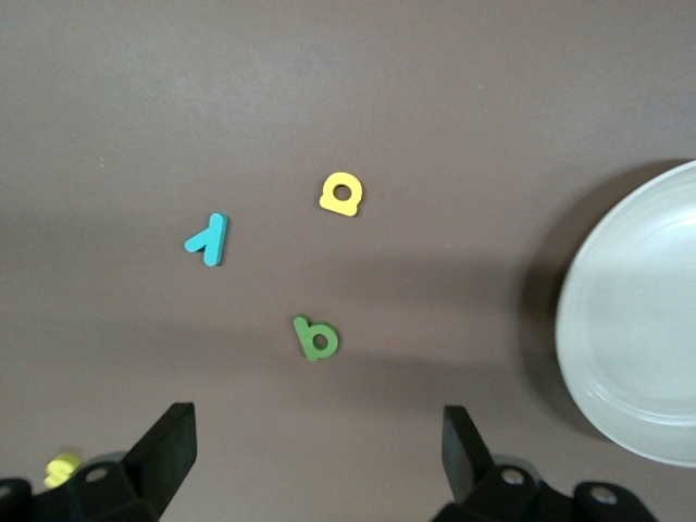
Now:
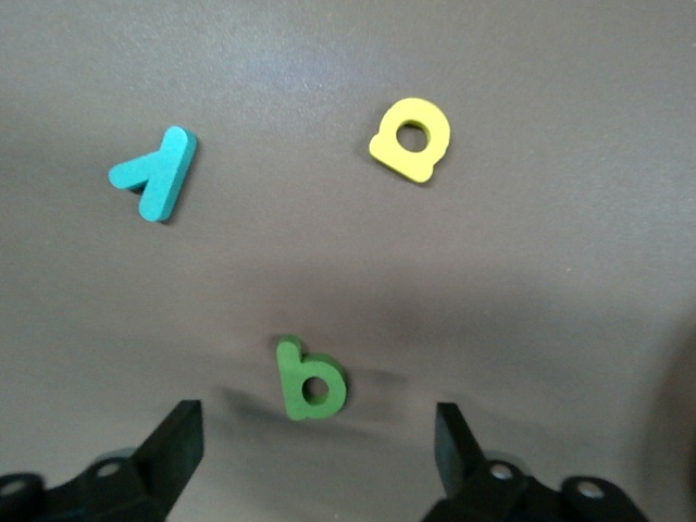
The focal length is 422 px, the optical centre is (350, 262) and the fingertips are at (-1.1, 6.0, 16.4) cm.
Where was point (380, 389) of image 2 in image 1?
[357, 334]
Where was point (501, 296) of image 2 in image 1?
[414, 268]
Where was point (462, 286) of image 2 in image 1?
[390, 267]
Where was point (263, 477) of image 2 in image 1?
[301, 397]
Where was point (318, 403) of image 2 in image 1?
[323, 348]
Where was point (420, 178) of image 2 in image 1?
[351, 213]
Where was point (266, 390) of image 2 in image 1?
[292, 346]
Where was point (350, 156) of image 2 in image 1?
[311, 209]
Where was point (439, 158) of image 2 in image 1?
[359, 200]
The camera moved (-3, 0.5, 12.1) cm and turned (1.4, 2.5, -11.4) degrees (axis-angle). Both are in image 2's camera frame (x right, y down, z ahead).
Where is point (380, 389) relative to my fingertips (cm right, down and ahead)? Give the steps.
In image 1: (357, 334)
Lens distortion: small
Corrected for the turn = (357, 334) rotated by (-1.4, -2.5, 11.4) degrees = (323, 343)
Shift in x = 323 - 380 = -57 px
Pixels from centre = 323 - 350 = -27 px
Depth = (focal length · move right - pixels from centre · move ahead) / shift = (422 · (-3) - (-27) · 12.1) / (-57) = (-1266 - (-326.7)) / (-57) = -939.3 / (-57) = 16.5 cm
Right of the camera = (x - centre x) · depth / focal length = (380 - 350) · 16.5 / 422 = 1.2 cm
Down from the camera = (y - centre y) · depth / focal length = (389 - 262) · 16.5 / 422 = 5.0 cm
Offset = (right, down, depth) - fingertips = (1.2, 5.0, 16.5) - (-1.1, 6.0, 16.4) = (2.3, -1.0, 0.1) cm
Between the fingers? maybe
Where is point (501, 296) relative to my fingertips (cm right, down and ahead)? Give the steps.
In image 1: (414, 268)
Lens distortion: small
Corrected for the turn = (414, 268) rotated by (-1.4, -2.5, 11.4) degrees = (392, 289)
Shift in x = 392 - 501 = -109 px
Pixels from centre = 392 - 350 = 42 px
Depth = (focal length · move right - pixels from centre · move ahead) / shift = (422 · (-3) - 42 · 12.1) / (-109) = (-1266 - 508.2) / (-109) = -1774.2 / (-109) = 16.3 cm
Right of the camera = (x - centre x) · depth / focal length = (501 - 350) · 16.3 / 422 = 5.8 cm
Down from the camera = (y - centre y) · depth / focal length = (296 - 262) · 16.3 / 422 = 1.3 cm
Offset = (right, down, depth) - fingertips = (5.8, 1.3, 16.3) - (-1.1, 6.0, 16.4) = (6.9, -4.7, -0.1) cm
Between the fingers? no
